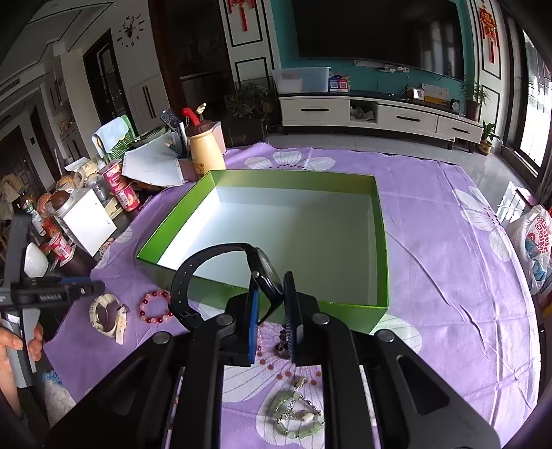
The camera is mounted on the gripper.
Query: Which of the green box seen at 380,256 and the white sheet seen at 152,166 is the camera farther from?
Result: the white sheet
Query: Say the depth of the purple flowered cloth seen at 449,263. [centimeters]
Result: approximately 22.6 centimeters
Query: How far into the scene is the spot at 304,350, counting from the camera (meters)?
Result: approximately 0.063 meters
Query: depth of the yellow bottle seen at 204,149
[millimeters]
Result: approximately 415 millimeters
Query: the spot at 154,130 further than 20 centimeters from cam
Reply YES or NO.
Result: YES
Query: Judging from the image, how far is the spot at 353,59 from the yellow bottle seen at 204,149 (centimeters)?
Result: approximately 183.6 centimeters
